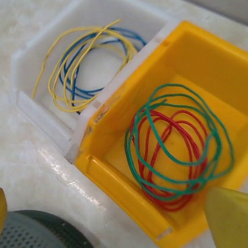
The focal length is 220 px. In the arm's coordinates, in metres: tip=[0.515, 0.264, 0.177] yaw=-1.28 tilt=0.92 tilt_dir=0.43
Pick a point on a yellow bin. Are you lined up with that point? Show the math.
Yellow bin: pixel (119, 183)
Where the gripper would land if lowered vertically: (128, 211)
Error right in the image ≈ -0.006 m
Error up in the image ≈ 0.024 m
Image right, in the arm's axes = (cos(yaw), sin(yaw)) = (cos(-1.28), sin(-1.28)) = (0.287, -0.958)
Image up, in the arm's axes = (-sin(yaw), cos(yaw)) = (0.958, 0.287)
Move = error right * image right + error up * image up = -0.006 * (0.287, -0.958) + 0.024 * (0.958, 0.287) = (0.021, 0.013) m
Target = tip + move = (0.515, 0.264) + (0.021, 0.013) = (0.536, 0.277) m
Distance to move = sqrt(0.021^2 + 0.013^2) = 0.025 m
Lined up (within 0.02 m)? 0.025 >= 0.02, so no
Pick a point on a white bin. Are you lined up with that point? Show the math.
White bin: pixel (42, 115)
Where the gripper would land if lowered vertically: (128, 211)
Error right in the image ≈ -0.089 m
Error up in the image ≈ 0.099 m
Image right, in the arm's axes = (cos(yaw), sin(yaw)) = (cos(-1.28), sin(-1.28)) = (0.287, -0.958)
Image up, in the arm's axes = (-sin(yaw), cos(yaw)) = (0.958, 0.287)
Move = error right * image right + error up * image up = -0.089 * (0.287, -0.958) + 0.099 * (0.958, 0.287) = (0.069, 0.114) m
Target = tip + move = (0.515, 0.264) + (0.069, 0.114) = (0.584, 0.378) m
Distance to move = sqrt(0.069^2 + 0.114^2) = 0.133 m
Lined up (within 0.02 m)? 0.133 >= 0.02, so no
